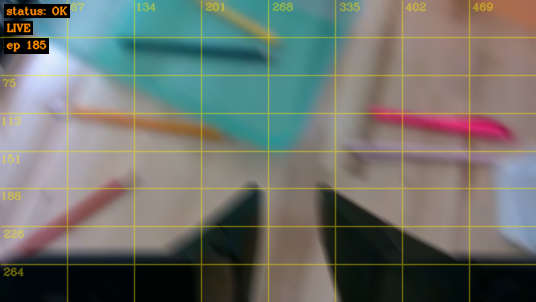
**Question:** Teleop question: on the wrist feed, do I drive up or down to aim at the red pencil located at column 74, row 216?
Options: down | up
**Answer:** down

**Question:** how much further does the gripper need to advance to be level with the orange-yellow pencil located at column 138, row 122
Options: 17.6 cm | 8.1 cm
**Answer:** 17.6 cm

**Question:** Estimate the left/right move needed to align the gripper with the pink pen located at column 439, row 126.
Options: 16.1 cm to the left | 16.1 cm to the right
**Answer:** 16.1 cm to the right

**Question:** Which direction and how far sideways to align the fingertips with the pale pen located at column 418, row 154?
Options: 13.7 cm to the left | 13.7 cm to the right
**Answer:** 13.7 cm to the right

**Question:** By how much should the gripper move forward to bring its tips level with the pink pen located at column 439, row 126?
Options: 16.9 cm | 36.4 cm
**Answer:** 16.9 cm

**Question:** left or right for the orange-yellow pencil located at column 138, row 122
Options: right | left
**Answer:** left

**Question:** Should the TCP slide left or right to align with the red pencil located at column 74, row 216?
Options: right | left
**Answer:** left

